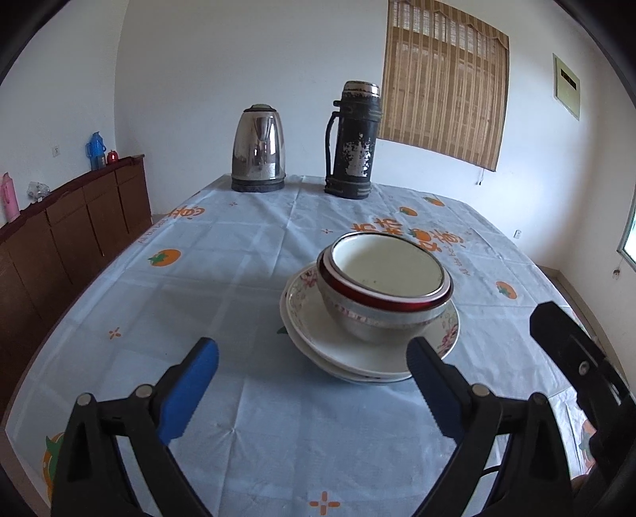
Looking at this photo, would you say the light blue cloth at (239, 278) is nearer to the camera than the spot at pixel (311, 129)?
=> Yep
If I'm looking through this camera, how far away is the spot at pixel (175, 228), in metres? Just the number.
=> 0.431
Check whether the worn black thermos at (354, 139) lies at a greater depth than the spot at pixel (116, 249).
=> Nope
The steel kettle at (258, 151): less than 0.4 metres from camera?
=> Nope
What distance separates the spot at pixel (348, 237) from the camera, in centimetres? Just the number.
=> 24.0
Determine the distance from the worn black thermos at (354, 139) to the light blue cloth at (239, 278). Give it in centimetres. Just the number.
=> 46.8
